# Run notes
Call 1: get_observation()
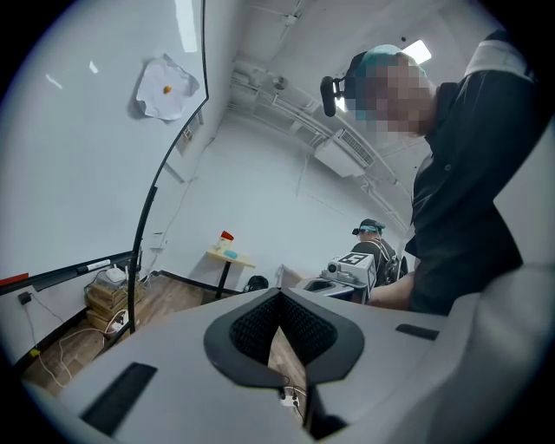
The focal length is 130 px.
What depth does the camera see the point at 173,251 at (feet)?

5.2 ft.

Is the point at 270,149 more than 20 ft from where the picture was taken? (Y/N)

N.

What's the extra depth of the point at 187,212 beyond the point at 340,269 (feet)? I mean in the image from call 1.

4.7 ft.

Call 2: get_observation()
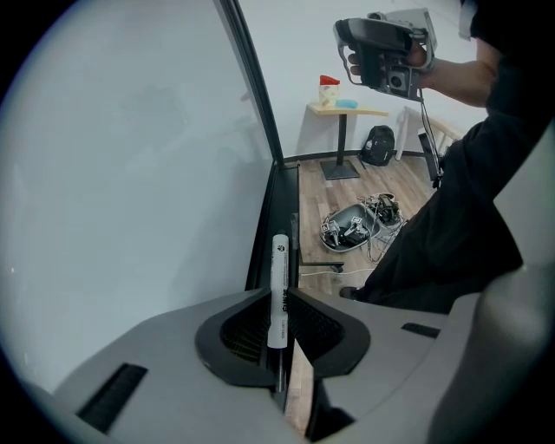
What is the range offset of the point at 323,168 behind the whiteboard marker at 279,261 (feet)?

4.2 ft.

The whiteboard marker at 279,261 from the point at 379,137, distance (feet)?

5.8 ft.

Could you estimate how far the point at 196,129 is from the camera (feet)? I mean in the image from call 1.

4.2 ft.

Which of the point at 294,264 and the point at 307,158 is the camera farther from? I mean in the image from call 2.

The point at 307,158.

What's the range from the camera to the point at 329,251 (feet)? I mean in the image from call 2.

2.6 ft.

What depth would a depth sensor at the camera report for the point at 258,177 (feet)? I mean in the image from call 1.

6.8 ft.

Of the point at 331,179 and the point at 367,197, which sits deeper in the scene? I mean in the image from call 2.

The point at 331,179.

